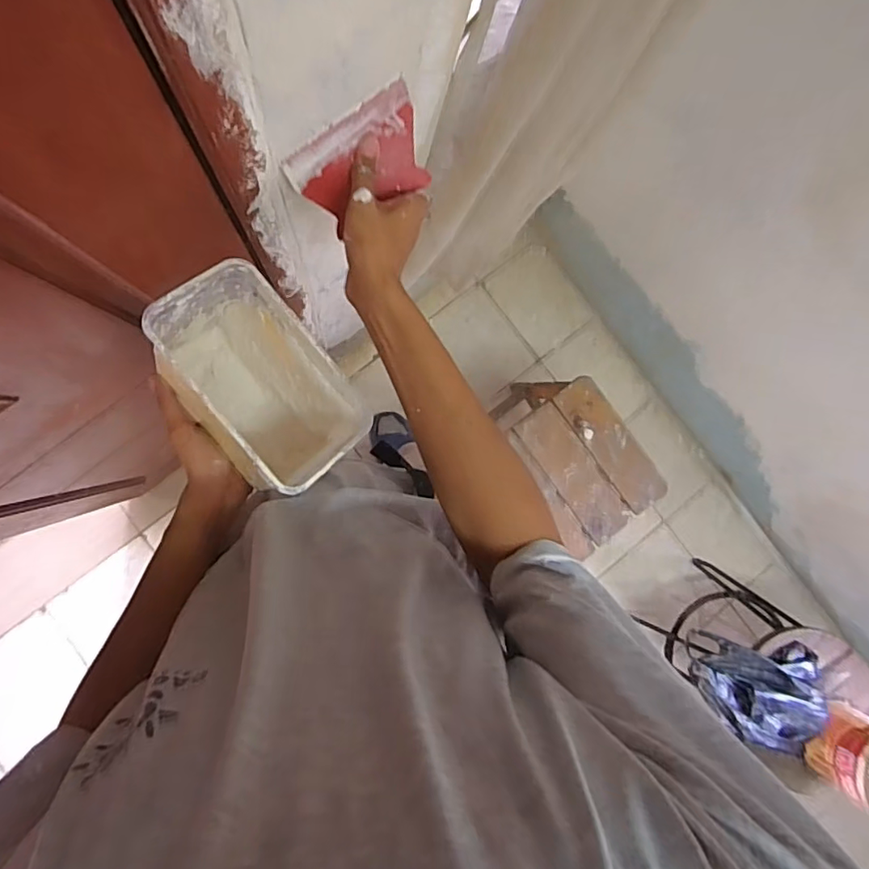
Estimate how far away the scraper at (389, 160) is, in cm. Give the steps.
Opposite edges: (291, 186), (412, 105)
Physical span ≈ 13.1 cm
Span in pixels = √((412 - 291)² + (186 - 105)²) = 146 px
Focal length ≈ 560 px
Depth = focal length × physical span / span in pixels = 560 × 13.1 / 146 = 50.2 cm
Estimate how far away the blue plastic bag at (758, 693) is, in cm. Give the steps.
Opposite edges: (687, 673), (828, 704)
Physical span ≈ 29.8 cm
Span in pixels = √((828 - 687)² + (704 - 673)²) = 144 px
Depth = focal length × physical span / span in pixels = 560 × 29.8 / 144 = 115.9 cm
